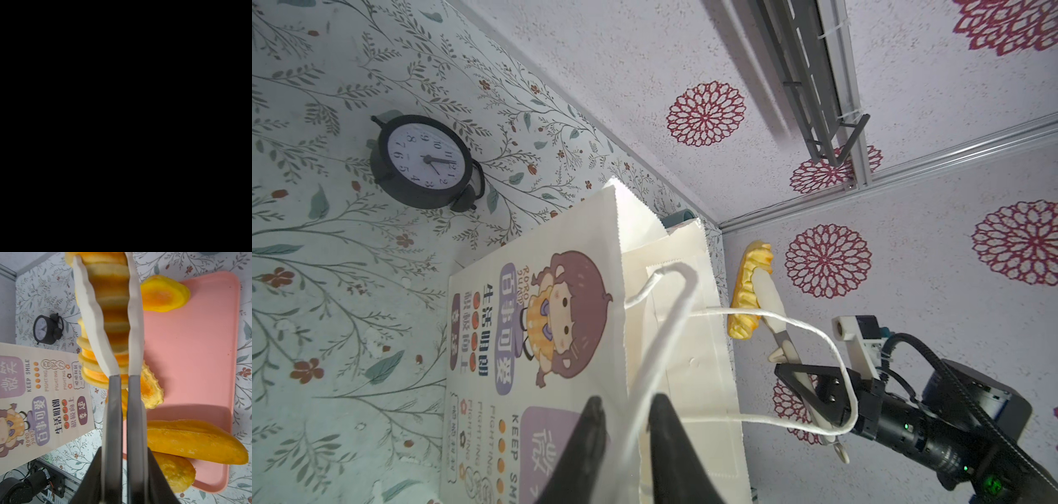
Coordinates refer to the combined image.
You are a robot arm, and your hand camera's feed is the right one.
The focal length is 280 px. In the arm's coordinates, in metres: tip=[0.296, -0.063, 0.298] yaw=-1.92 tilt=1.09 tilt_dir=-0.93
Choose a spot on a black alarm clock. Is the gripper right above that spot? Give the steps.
Black alarm clock: at (422, 161)
Where the gripper would land: (412, 384)
Error right in the image ≈ -0.045 m, after correcting for the viewing angle (in raw pixels, the point is right of the landing spot)
Error up in the image ≈ 0.211 m
Image right, in the arm's axes = (cos(yaw), sin(yaw)) = (cos(-1.92), sin(-1.92)) = (-0.342, -0.940)
Image up, in the arm's axes = (-sin(yaw), cos(yaw)) = (0.940, -0.342)
Move = error right * image right + error up * image up = -0.045 * (-0.342, -0.940) + 0.211 * (0.940, -0.342) = (0.214, -0.030) m
New position = tip + move = (0.296, -0.063) + (0.214, -0.030) = (0.510, -0.093) m
Distance to move = sqrt(0.214^2 + (-0.030)^2) = 0.216 m
Lined up (within 0.02 m)? 0.216 >= 0.02, so no
